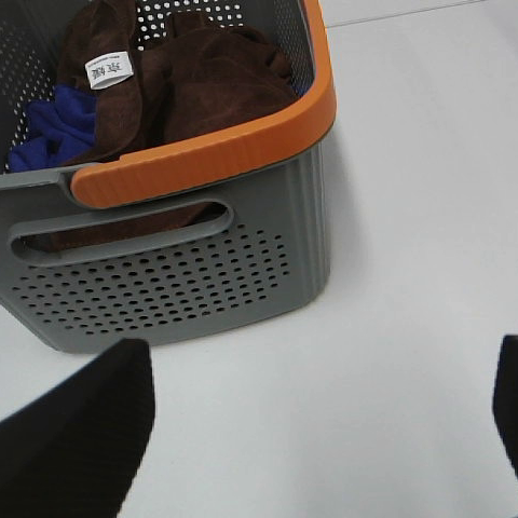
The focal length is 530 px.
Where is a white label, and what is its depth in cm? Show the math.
Location: (107, 70)
Endpoints: (88, 77), (131, 62)
Size in pixels = √((131 − 88)² + (77 − 62)²) = 46 px
Actual size ≈ 3.4 cm
Distance from the camera = focal length × actual size / size in pixels = 530 × 3.4 / 46 = 39.2 cm
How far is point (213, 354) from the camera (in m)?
0.406
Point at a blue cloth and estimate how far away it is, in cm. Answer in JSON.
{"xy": [50, 130], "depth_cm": 45.6}
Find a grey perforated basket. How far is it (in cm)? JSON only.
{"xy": [175, 285], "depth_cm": 34.7}
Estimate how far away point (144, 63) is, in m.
0.435
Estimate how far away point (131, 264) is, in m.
0.321
